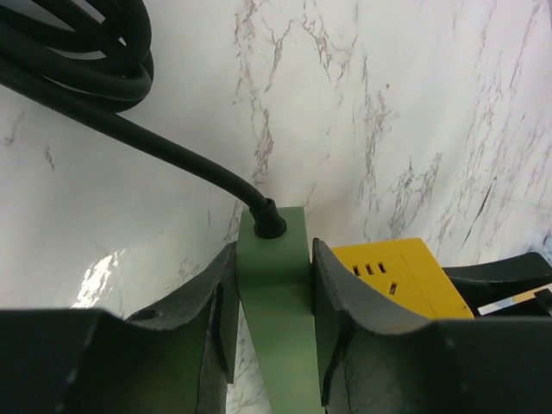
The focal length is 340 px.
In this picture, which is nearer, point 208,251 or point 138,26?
point 138,26

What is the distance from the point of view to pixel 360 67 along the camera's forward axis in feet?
0.691

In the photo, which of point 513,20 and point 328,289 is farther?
point 513,20

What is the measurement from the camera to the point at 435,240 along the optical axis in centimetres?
35.6

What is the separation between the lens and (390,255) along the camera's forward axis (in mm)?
175

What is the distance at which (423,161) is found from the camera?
0.292m

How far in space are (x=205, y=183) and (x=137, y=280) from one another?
0.184 ft

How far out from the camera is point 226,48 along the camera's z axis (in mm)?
153

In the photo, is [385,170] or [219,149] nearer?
[219,149]

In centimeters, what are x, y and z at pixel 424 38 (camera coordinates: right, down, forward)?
(10.4, -12.4, 24.3)

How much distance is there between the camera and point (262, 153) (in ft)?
0.598

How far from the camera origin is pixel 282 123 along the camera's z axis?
185 millimetres

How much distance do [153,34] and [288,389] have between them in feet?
0.589

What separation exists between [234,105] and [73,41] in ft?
0.227

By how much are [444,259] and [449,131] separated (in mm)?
156

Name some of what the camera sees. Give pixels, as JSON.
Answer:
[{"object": "thick black cable", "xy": [172, 155]}]

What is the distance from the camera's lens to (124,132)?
0.331ft

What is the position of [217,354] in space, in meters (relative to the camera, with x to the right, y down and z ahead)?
(-0.017, 0.039, 0.089)
